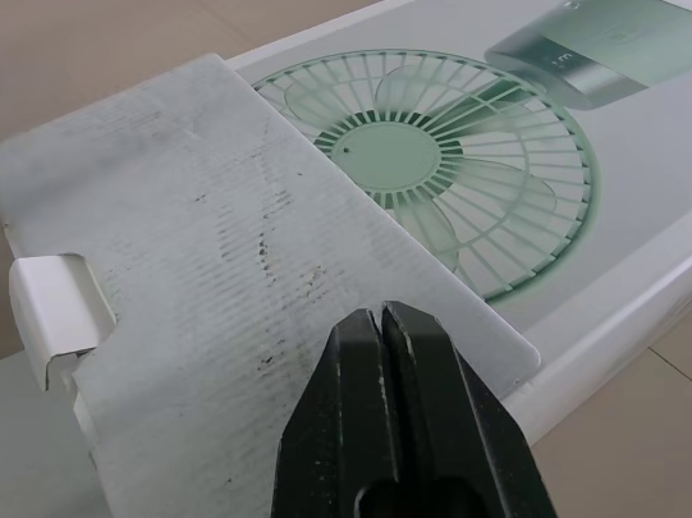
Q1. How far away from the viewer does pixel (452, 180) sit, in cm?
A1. roughly 13.2 cm

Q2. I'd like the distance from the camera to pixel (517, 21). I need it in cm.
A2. roughly 18.2 cm

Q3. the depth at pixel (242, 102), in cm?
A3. roughly 15.9 cm

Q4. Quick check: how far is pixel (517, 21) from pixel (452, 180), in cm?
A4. roughly 8.7 cm

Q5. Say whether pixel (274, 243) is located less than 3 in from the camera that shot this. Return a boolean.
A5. false

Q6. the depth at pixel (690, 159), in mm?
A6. roughly 132 mm

